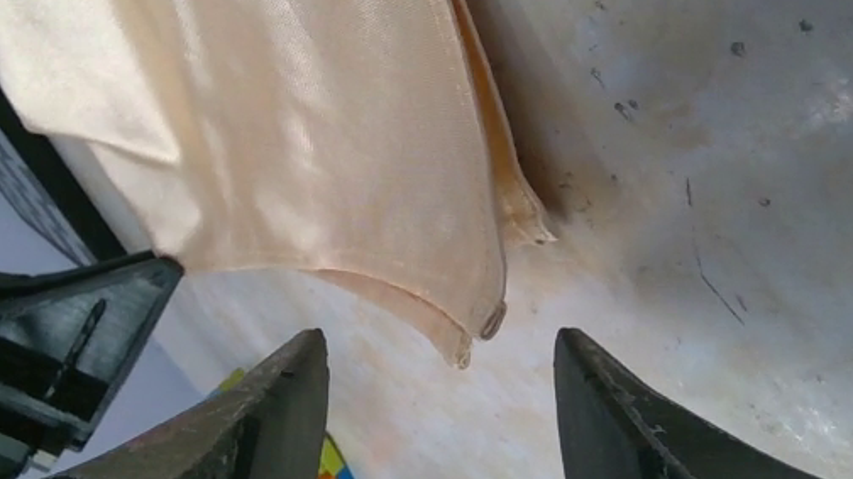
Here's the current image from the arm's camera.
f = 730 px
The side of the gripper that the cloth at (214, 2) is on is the left.
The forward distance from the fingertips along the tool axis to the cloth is 0.095m.
